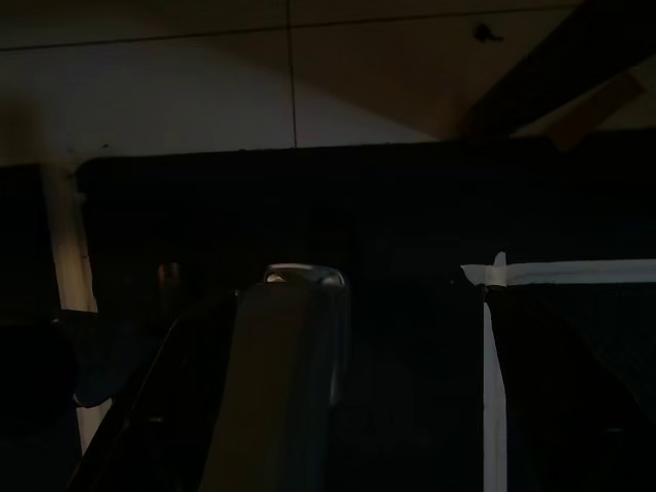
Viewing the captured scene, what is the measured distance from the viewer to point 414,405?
648 mm

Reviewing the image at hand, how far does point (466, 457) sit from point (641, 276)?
15.11 inches

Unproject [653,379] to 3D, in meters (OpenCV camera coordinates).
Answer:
(0.495, 0.211, 0.628)

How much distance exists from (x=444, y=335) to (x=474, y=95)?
0.36m

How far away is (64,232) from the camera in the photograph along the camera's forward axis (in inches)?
25.86

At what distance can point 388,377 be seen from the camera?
0.65 metres

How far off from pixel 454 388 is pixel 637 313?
0.970ft

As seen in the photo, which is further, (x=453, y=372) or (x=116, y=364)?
(x=453, y=372)

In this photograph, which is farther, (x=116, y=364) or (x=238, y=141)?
(x=238, y=141)

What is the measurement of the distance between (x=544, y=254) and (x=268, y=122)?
46.4 cm

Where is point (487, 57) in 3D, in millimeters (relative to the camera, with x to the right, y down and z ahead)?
(236, -271, 610)

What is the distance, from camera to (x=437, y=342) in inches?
25.12

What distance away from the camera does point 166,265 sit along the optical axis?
650 millimetres

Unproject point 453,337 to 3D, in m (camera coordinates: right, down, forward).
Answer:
(0.193, 0.149, 0.636)

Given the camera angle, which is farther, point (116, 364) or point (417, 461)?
point (417, 461)

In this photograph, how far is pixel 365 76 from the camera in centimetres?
62.2

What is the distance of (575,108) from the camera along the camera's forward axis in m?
0.60

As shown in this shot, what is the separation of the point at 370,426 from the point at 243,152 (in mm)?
474

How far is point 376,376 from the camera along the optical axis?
0.65 m

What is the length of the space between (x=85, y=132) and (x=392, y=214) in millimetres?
494

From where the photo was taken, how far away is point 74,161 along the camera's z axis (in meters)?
0.65
